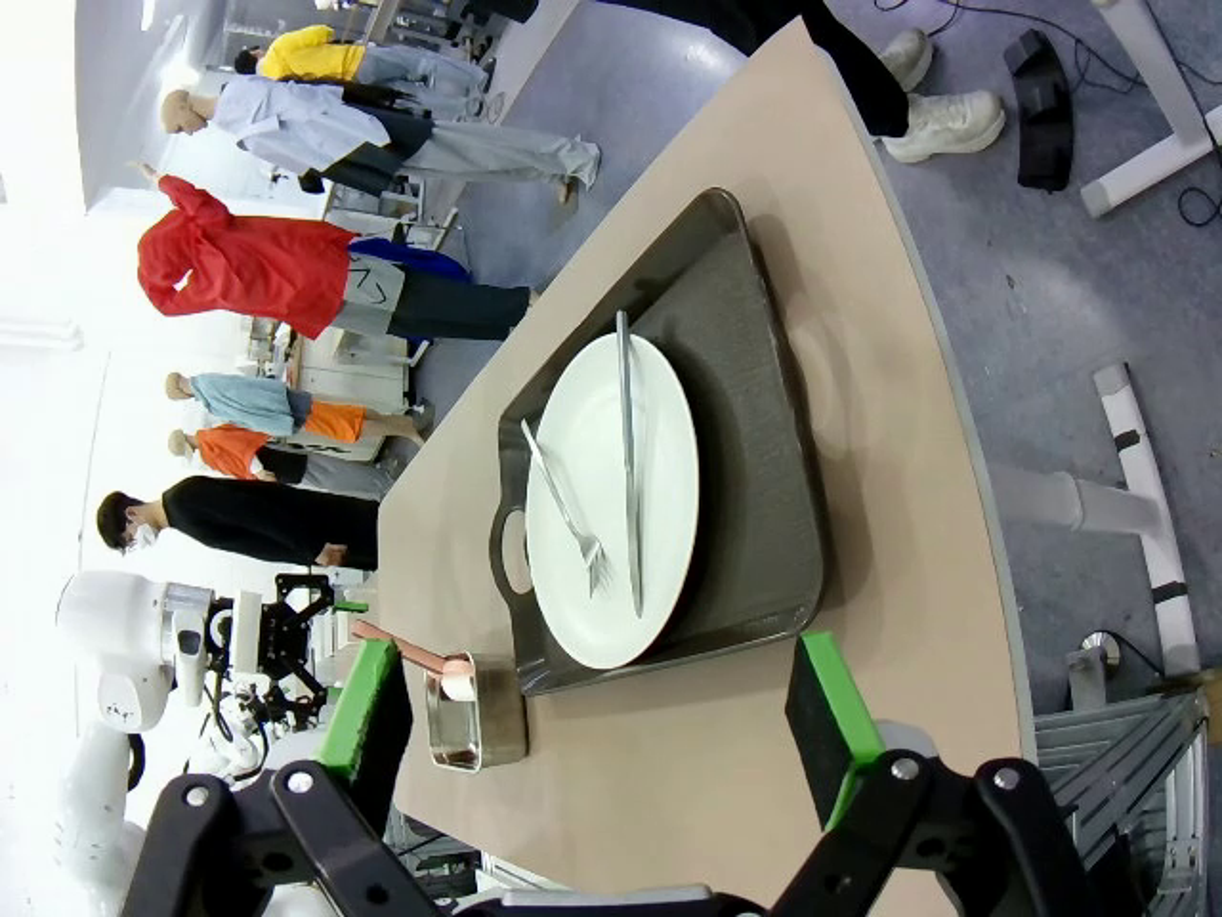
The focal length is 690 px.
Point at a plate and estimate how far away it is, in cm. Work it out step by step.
Position in the image: (611, 501)
Edge pixels: (609, 335), (615, 667)
Apparent size = sqrt((615 - 609)^2 + (667 - 335)^2) = 332 px
Physical size: about 25.4 cm
Distance from the camera = focal length * physical size / apparent size = 690 * 25.4 / 332 = 52.8 cm
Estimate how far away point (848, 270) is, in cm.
36.6
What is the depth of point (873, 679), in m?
0.33
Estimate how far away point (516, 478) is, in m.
0.69
